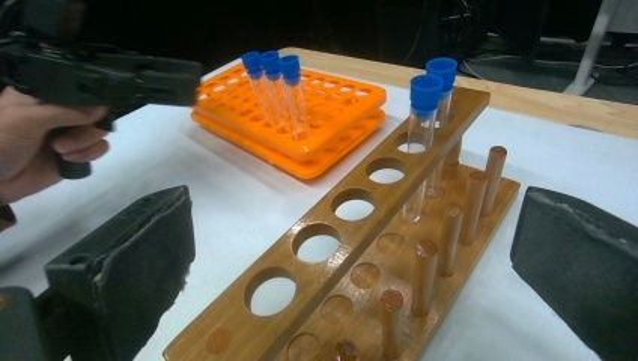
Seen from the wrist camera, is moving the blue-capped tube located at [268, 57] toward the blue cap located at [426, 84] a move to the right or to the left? Right.
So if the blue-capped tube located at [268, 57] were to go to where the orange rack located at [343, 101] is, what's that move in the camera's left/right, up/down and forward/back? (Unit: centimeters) Right by 6.5 centimeters; down by 1.7 centimeters; forward by 7.3 centimeters.
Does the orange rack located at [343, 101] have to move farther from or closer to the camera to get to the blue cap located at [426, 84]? Closer.
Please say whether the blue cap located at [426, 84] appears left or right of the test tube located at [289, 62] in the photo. Right.
